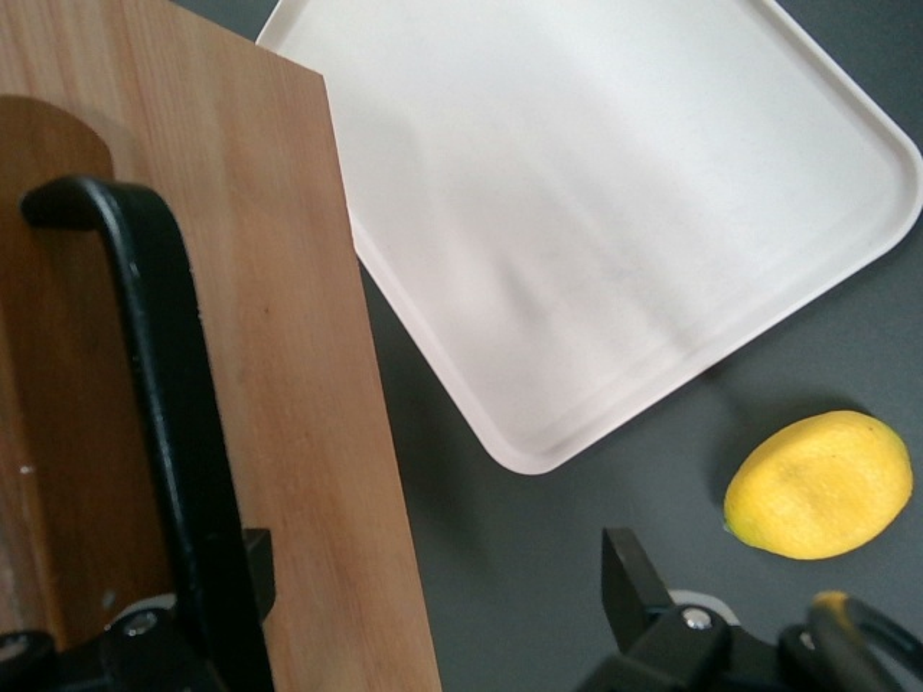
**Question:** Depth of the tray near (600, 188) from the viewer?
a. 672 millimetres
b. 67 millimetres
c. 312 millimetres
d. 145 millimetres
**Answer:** c

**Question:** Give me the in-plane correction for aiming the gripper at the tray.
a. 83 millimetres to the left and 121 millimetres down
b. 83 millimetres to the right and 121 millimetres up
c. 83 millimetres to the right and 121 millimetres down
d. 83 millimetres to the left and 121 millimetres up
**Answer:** b

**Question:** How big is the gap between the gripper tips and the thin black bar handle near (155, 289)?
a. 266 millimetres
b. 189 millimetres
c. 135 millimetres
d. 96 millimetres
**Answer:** d

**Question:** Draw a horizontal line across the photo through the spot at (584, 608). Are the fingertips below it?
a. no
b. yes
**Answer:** a

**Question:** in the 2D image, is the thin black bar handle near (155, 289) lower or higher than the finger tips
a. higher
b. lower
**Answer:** a

